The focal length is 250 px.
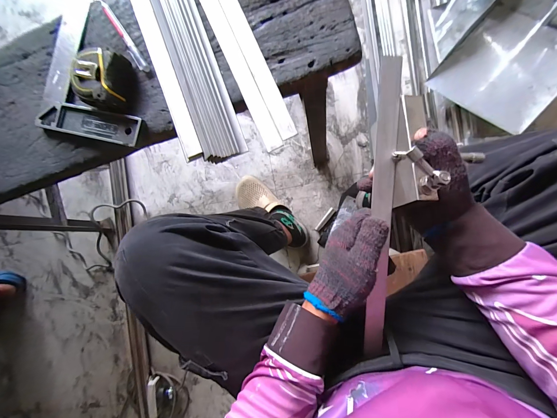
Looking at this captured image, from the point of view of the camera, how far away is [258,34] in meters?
0.361

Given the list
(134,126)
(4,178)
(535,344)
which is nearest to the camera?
(535,344)

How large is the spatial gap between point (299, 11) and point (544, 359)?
490mm

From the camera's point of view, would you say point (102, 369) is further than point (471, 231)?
Yes

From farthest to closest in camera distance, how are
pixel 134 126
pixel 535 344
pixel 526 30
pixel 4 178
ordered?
pixel 526 30, pixel 4 178, pixel 134 126, pixel 535 344

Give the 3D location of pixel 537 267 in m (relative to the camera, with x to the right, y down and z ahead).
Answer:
(0.246, 0.056, 0.236)

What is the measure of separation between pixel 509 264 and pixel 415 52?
677 millimetres

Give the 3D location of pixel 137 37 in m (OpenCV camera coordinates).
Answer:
(-0.221, -0.268, 0.387)

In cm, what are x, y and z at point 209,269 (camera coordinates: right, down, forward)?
(-8.5, 7.3, 30.3)

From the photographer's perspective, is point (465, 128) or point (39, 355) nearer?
point (465, 128)

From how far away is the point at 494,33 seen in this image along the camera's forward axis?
25.96 inches

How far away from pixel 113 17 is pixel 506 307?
64.0cm

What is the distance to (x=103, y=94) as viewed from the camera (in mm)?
350

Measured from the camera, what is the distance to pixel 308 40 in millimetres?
354

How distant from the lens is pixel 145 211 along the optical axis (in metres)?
0.810

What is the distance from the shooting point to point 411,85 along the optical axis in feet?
2.283

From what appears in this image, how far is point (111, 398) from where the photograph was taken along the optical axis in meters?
0.839

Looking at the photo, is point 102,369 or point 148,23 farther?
point 102,369

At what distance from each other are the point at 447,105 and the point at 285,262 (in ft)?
2.066

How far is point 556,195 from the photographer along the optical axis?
272 mm

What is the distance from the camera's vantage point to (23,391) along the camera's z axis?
856 mm

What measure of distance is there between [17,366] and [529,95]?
1712 mm

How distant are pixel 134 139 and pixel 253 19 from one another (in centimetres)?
24.9
